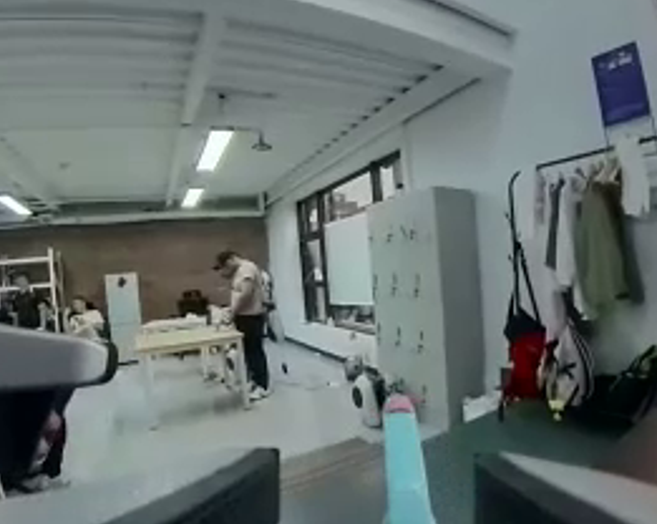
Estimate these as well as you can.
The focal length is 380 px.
how far away is the spot at pixel (466, 165) from the camera in this shot
a: 2.8 m
b: 4.7 m
c: 8.0 m
d: 1.6 m
=> a
Along the viewing direction, how far away is the spot at pixel (434, 278)?
a: 1.3 m
b: 2.6 m
=> b
Distance of the spot at pixel (451, 142) from camera < 6 m?
a: Yes
b: No
=> a
Does the spot at pixel (197, 112) or the spot at pixel (351, 134) sit farther from the camera?
a: the spot at pixel (351, 134)
b: the spot at pixel (197, 112)
=> a
how far away is the spot at pixel (434, 278) from the spot at pixel (489, 154)
a: 2.9 m
b: 1.0 m
c: 1.7 m
d: 4.9 m
=> b
How much farther from the camera is the spot at pixel (305, 84) than the spot at pixel (489, 154)?
a: 0.5 m
b: 0.3 m
c: 0.7 m
=> a
